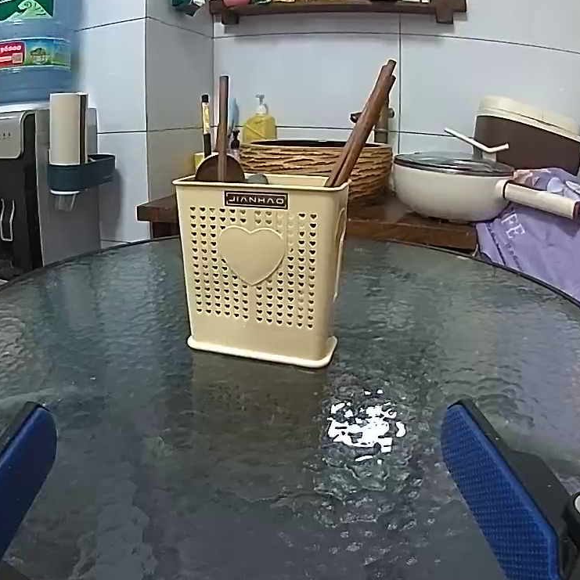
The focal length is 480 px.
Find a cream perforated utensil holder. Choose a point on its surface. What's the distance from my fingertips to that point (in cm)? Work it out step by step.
Where the fingertips would meet: at (248, 397), depth ≈ 12.9 cm
Cream perforated utensil holder: at (261, 249), depth ≈ 39.2 cm
Ahead = object depth − fingertip depth = 39.2 − 12.9 = 26.3 cm
Right of the fingertips ≈ 1.3 cm
Down from the fingertips ≈ -4.9 cm
Distance = √(ahead² + right² + down²) = √(26.3² + 1.3² + (-4.9)²) = 26.8 cm
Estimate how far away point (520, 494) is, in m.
0.072
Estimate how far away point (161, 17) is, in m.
1.155
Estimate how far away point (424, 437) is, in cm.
31.1
